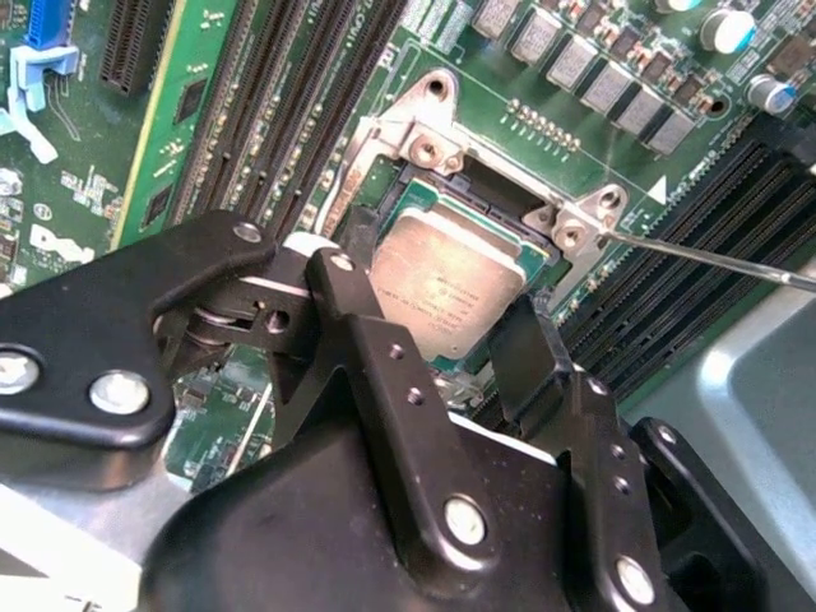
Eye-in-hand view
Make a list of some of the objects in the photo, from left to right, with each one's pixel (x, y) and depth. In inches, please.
1. blue plastic connector: [28, 66]; 4.4 in
2. grey metal panel: [94, 545]; 2.1 in
3. black memory slot: [135, 33]; 4.4 in
4. black memory slot: [228, 59]; 4.6 in
5. black memory slot: [265, 63]; 4.7 in
6. black memory slot: [298, 91]; 4.9 in
7. black memory slot: [356, 74]; 4.8 in
8. green motherboard: [462, 125]; 5.1 in
9. black memory slot: [488, 415]; 7.2 in
10. silver cylindrical capacitor: [723, 31]; 4.2 in
11. grey metal panel: [746, 404]; 6.0 in
12. black memory slot: [756, 203]; 5.3 in
13. silver cylindrical capacitor: [765, 92]; 4.6 in

